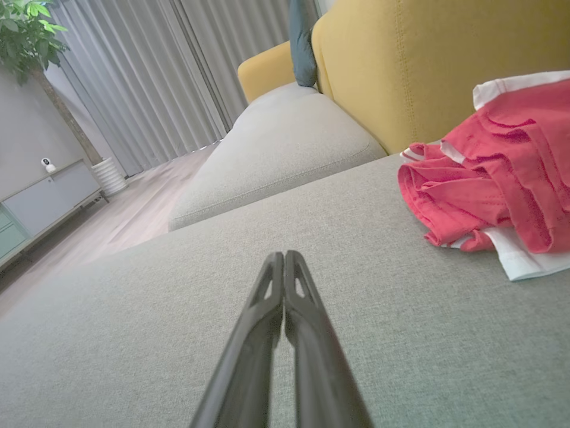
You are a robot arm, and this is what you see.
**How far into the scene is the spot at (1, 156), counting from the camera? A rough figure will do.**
Somewhere near 2.4 m.

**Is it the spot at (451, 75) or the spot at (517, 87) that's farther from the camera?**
The spot at (451, 75) is the farther one.

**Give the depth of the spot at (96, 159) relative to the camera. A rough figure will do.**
It's 3.2 m away.

